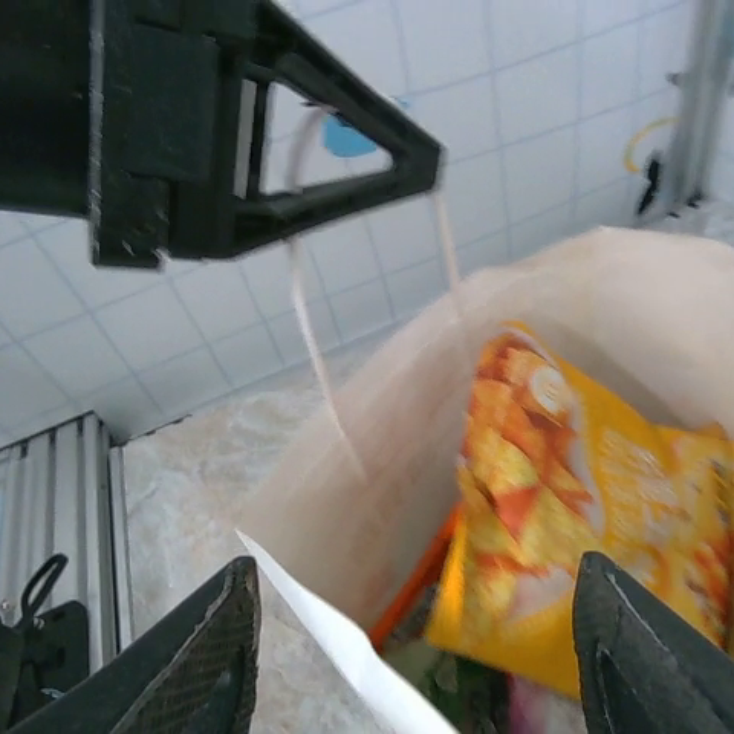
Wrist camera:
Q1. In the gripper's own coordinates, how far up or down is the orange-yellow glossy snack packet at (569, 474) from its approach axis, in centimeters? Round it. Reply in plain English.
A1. In the gripper's frame, the vertical correction needed to align with the orange-yellow glossy snack packet at (569, 474) is 6 centimeters down.

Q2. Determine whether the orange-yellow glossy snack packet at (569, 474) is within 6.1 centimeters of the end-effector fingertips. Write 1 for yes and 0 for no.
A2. 0

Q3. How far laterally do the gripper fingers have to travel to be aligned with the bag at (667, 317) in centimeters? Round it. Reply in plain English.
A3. The left/right gap between the gripper fingers and the bag at (667, 317) measures 12 centimeters right.

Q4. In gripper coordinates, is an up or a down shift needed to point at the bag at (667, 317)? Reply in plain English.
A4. To aim directly at the bag at (667, 317), the end effector must shift, in its own frame, down.

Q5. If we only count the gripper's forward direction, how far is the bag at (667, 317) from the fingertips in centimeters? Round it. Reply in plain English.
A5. Depth-wise, along the approach, the bag at (667, 317) lies in front of the fingers by 20 centimeters.

